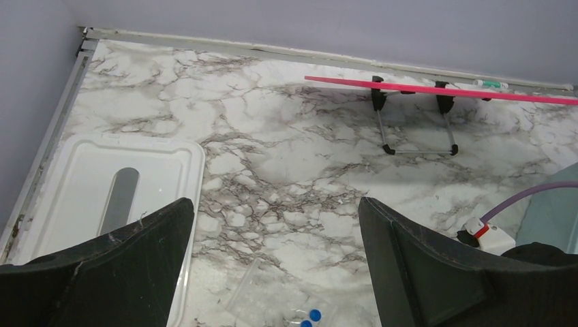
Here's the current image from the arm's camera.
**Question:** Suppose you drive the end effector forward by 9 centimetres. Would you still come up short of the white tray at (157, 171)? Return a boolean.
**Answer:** true

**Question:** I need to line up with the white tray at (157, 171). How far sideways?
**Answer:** left 19.9 centimetres

